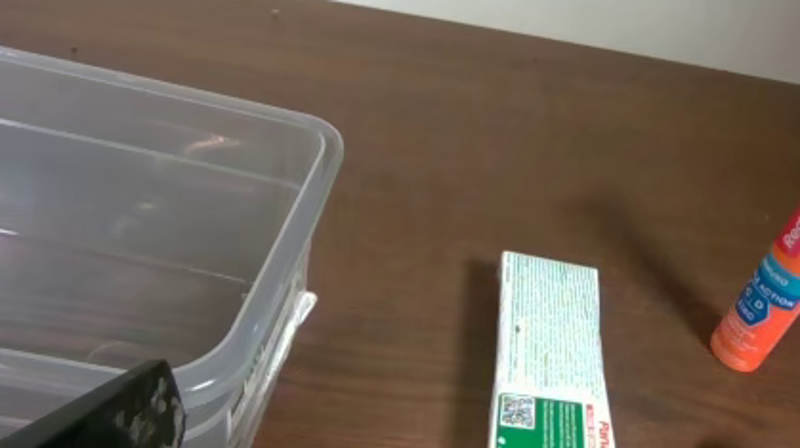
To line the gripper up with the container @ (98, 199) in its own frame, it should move 0.170 metres left and 0.055 metres down.
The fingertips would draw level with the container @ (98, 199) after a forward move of 0.170 metres.
